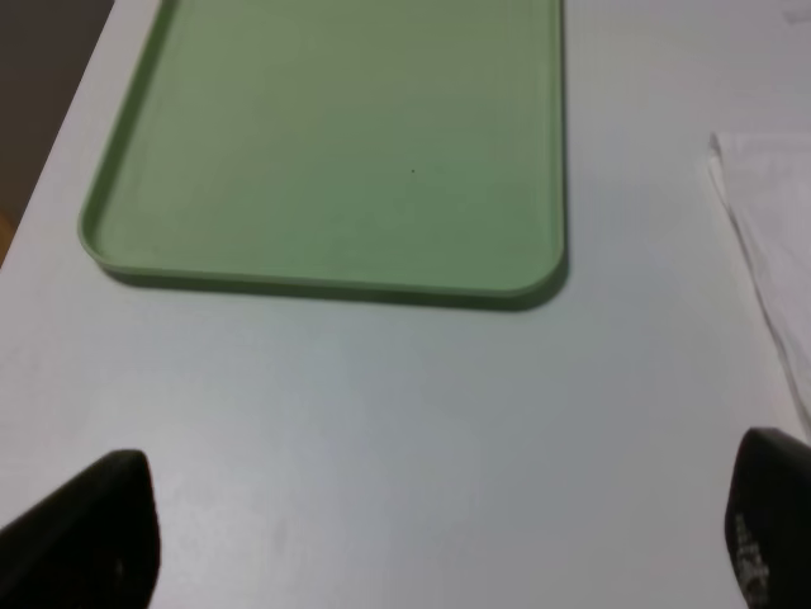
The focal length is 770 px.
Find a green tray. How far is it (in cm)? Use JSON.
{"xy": [345, 149], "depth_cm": 40.6}
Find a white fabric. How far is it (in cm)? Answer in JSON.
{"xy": [762, 171], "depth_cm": 39.7}
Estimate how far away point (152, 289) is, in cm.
37.2
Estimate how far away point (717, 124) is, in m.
0.42
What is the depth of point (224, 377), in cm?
34.8
